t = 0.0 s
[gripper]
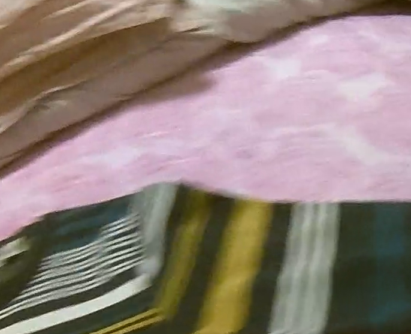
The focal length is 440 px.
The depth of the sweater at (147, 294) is 36.8 cm.
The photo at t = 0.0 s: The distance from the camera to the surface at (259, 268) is 36.0 cm.
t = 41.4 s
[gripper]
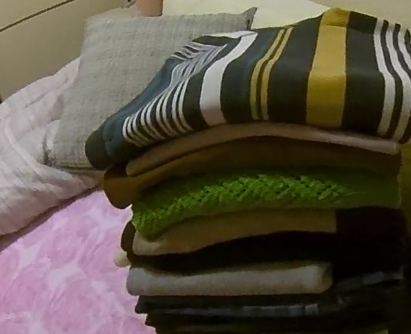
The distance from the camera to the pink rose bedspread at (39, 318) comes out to 68.7 cm.
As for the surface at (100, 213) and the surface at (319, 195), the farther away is the surface at (100, 213).
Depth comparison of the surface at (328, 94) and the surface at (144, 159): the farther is the surface at (144, 159).
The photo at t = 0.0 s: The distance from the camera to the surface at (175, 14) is 59.6 cm.
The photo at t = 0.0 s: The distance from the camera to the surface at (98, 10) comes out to 54.5 cm.
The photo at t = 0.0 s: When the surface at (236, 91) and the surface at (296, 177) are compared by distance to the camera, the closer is the surface at (296, 177).
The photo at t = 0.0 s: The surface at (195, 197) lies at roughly 43.5 cm from the camera.
